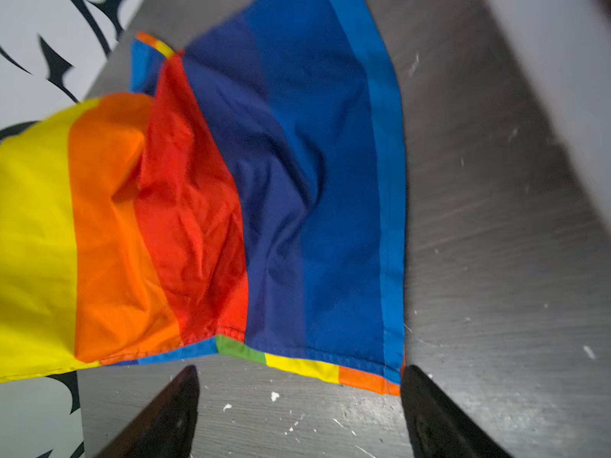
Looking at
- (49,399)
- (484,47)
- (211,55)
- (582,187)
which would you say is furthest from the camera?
(49,399)

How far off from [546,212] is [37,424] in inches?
35.21

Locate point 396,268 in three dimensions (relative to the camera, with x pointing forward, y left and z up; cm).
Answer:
(17.1, -6.0, -2.5)

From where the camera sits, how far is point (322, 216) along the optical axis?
196mm

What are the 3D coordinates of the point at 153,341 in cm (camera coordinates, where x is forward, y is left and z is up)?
(23.8, 14.2, -9.8)

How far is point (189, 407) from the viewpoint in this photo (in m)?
0.083

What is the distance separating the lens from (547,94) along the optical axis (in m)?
0.130

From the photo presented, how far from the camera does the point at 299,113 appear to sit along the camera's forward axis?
201 mm

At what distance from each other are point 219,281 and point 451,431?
21.1 centimetres

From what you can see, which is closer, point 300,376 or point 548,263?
point 548,263

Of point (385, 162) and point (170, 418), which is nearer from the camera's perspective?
point (170, 418)

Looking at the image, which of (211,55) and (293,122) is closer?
(293,122)

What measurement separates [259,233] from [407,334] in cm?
13.5

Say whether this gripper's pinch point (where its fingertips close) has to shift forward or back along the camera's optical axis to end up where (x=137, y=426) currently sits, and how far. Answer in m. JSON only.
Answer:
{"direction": "back", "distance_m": 0.029}

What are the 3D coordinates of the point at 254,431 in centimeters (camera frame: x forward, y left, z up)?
(25.1, 5.0, -18.6)

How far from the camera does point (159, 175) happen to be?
225 millimetres

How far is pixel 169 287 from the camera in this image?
0.755 ft

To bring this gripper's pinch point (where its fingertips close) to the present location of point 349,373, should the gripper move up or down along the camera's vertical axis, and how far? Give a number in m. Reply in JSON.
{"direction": "down", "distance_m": 0.050}

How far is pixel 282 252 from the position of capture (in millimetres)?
215

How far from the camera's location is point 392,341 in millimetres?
173

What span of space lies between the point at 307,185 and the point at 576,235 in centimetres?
15.4

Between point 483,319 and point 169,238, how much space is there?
0.237 meters

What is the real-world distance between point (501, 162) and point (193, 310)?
25.6 cm

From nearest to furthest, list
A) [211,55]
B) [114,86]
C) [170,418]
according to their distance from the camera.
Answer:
[170,418], [211,55], [114,86]

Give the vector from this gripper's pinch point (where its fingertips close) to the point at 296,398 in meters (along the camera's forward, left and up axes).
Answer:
(0.126, 0.006, -0.086)

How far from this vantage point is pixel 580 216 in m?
0.123

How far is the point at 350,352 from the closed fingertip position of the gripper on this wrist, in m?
0.106
